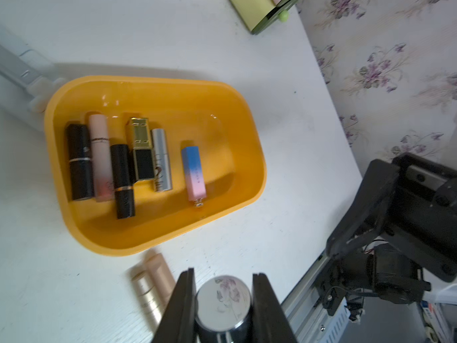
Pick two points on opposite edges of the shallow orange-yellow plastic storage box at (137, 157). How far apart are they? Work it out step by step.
Physical span ≈ 25.0 cm
Endpoints: (54, 179), (255, 127)
Span in the image = √((255 - 54)² + (179 - 127)²) = 208 px
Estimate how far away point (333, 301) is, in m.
0.426
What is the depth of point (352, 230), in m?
0.157
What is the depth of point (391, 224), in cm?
19.1
